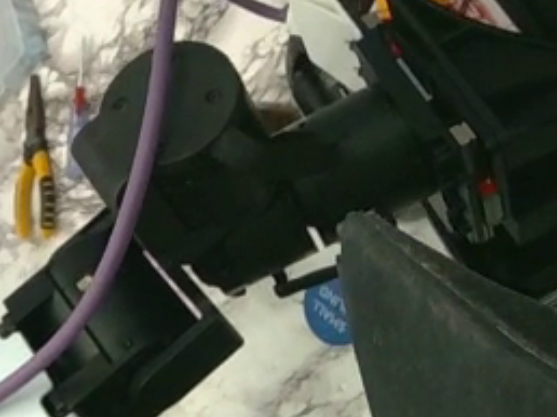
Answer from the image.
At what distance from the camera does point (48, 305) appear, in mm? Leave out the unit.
366
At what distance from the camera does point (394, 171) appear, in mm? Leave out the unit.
367
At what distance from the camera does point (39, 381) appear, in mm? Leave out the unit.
349
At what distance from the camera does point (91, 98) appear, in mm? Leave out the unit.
759
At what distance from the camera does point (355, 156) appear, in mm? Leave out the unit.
365
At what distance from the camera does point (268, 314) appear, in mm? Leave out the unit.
627
